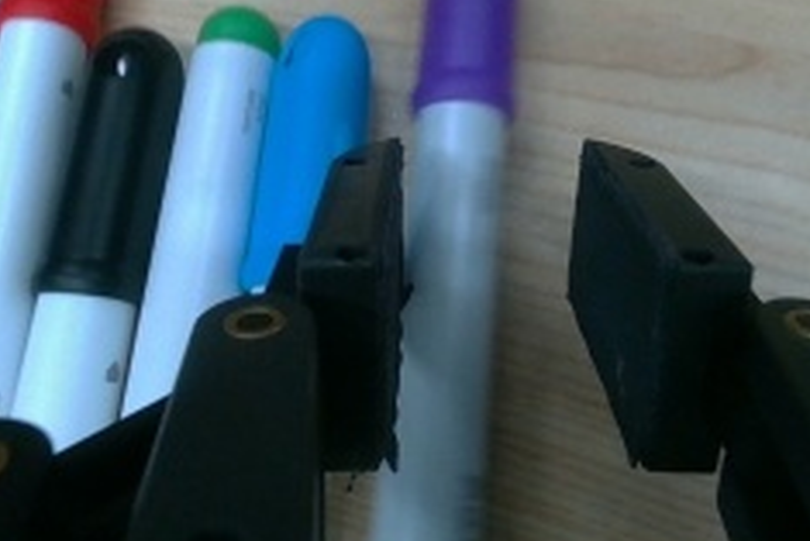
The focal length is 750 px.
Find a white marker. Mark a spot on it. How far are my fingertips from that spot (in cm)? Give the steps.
Where the fingertips would meet: pixel (475, 215), depth ≈ 11.2 cm
White marker: pixel (222, 118), depth ≈ 12.1 cm
Ahead = object depth - fingertip depth = 12.1 - 11.2 = 0.9 cm
Right of the fingertips ≈ -4.0 cm
Down from the fingertips ≈ -1.5 cm
Distance = √(ahead² + right² + down²) = √(0.9² + (-4.0)² + (-1.5)²) = 4.4 cm
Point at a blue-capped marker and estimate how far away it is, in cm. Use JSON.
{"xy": [318, 115], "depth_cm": 11.8}
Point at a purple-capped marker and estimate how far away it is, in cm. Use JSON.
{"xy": [429, 501], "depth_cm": 9.2}
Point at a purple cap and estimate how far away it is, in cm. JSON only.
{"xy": [463, 74], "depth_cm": 12.2}
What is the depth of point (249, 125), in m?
0.121
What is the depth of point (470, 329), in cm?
9.7
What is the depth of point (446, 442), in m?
0.091
